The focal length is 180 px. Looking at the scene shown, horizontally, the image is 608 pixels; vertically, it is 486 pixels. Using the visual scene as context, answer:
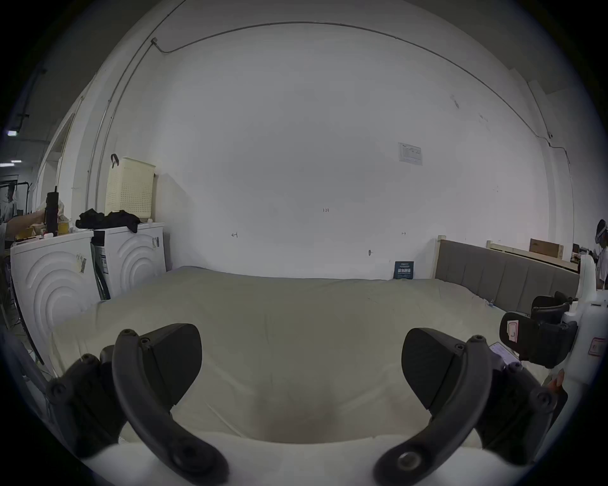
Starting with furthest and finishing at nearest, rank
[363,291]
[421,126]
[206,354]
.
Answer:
[421,126], [363,291], [206,354]

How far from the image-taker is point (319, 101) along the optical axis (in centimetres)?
108.9

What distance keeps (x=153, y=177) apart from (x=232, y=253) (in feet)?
3.17

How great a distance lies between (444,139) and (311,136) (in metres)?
1.21

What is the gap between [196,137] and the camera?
44.16 inches

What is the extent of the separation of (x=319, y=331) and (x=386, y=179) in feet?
3.65

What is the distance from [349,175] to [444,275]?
1.00 metres

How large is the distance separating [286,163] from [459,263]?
136.6 centimetres

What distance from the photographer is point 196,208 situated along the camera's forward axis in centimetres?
120.0

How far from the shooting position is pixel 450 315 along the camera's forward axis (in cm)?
59.1

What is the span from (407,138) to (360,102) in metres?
0.47

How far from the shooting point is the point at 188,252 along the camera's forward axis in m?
1.24

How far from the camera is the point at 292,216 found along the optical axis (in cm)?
120.4

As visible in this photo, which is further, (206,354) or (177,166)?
(177,166)

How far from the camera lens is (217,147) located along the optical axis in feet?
3.74

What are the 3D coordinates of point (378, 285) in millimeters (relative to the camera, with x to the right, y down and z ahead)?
(465, 264, 1054)

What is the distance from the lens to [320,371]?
1.288 feet

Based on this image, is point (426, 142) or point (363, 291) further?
point (426, 142)

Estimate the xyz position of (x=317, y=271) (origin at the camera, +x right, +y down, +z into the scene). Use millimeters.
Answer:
(89, 195, 1245)

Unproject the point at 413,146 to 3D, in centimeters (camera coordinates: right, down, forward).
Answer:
(86.9, -78.1, 112.6)

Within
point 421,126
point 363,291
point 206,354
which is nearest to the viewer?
point 206,354

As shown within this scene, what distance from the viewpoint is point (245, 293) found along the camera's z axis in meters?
0.86
